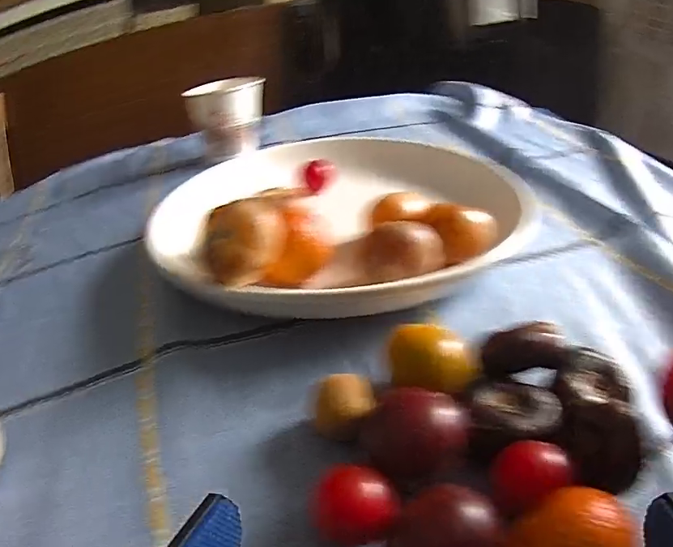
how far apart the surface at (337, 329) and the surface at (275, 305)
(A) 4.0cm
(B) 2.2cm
(A)
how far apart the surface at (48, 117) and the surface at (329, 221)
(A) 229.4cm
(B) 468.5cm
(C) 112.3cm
(C)
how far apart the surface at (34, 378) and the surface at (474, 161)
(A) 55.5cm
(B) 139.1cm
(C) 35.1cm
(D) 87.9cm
(C)
